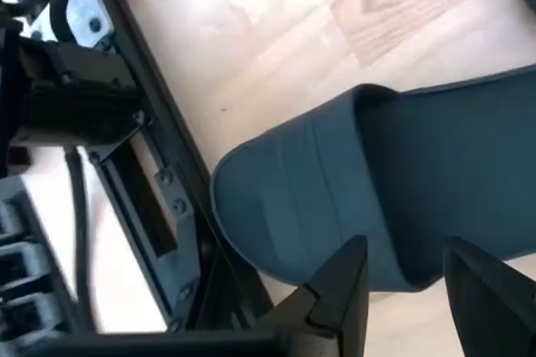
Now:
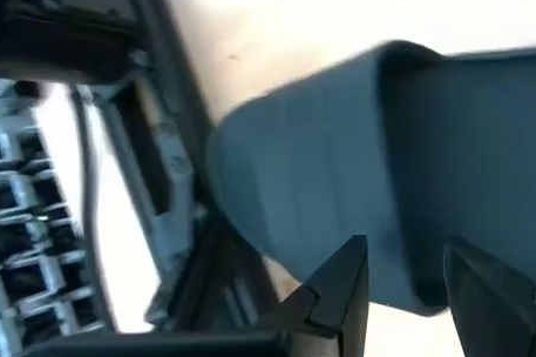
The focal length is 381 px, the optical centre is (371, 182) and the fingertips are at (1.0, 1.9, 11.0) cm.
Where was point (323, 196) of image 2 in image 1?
[318, 210]
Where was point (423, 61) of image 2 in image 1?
[386, 98]
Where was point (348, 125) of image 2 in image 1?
[334, 150]
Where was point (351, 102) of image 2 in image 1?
[337, 134]
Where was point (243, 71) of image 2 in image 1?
[234, 120]
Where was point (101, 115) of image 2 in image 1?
[98, 171]
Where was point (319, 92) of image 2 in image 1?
[309, 128]
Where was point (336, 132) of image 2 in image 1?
[324, 157]
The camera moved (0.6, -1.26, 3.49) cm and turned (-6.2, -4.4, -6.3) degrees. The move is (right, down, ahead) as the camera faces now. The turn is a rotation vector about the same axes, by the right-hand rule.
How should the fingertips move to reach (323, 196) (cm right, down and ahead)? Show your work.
Same point in image 1: (318, 210)
Lens distortion: small
Corrected for the turn = (318, 210) rotated by (6.2, 4.4, 6.3) degrees = (347, 164)
Shift in y = 164 - 196 = -32 px
Pixels from centre = 164 - 182 = -18 px
Depth = (focal length * move down - pixels from centre * move ahead) / shift = (381 * (-1.26) - (-18) * 3.49) / (-32) = (-480.06 - (-62.82)) / (-32) = -417.24 / (-32) = 13.0 cm
Right of the camera = (x - centre x) * depth / focal length = (323 - 371) * 13.0 / 381 = -1.6 cm
Down from the camera = (y - centre y) * depth / focal length = (196 - 182) * 13.0 / 381 = 0.5 cm
From the fingertips = (right, down, depth) - fingertips = (-1.6, 0.5, 13.0) - (1.0, 1.9, 11.0) = (-2.6, -1.4, 2.0) cm
Would closing now pinch that exact spot? no
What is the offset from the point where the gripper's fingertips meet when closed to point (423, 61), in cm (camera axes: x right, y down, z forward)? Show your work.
Same point in image 1: (386, 98)
Lens distortion: small
Corrected for the turn = (386, 98) rotated by (6.2, 4.4, 6.3) degrees = (428, 57)
Shift in x = 428 - 423 = 5 px, too small to triangulate
Depth by eye: about 14.3 cm
Right of the camera = (x - centre x) * depth / focal length = (423 - 371) * 14.3 / 381 = 2.0 cm
Down from the camera = (y - centre y) * depth / focal length = (61 - 182) * 14.3 / 381 = -4.5 cm
From the fingertips = (right, down, depth) - fingertips = (2.0, -4.5, 14.3) - (1.0, 1.9, 11.0) = (1.0, -6.4, 3.3) cm
Would closing now pinch that exact spot? no
